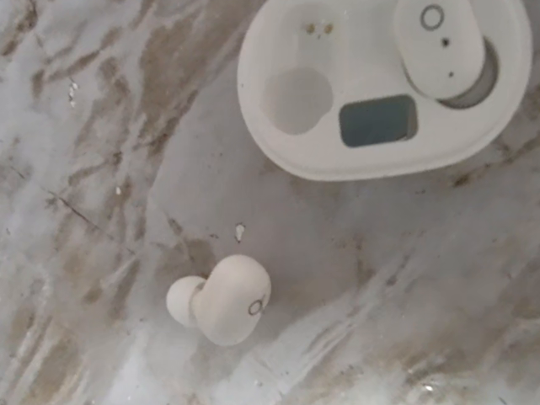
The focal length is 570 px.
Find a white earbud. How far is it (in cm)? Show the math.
Location: (217, 302)
Endpoints: (199, 330), (242, 255)
Size in the image = √((242 − 199)² + (330 − 255)²) = 86 px
True size ≈ 2.0 cm
Distance from the camera = focal length × true size / size in the image = 570 × 2.0 / 86 = 13.3 cm
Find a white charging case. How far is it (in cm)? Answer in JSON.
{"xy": [335, 109], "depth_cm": 11.7}
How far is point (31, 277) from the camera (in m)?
0.17
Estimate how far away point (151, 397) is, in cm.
16.0
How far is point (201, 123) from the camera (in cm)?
14.6
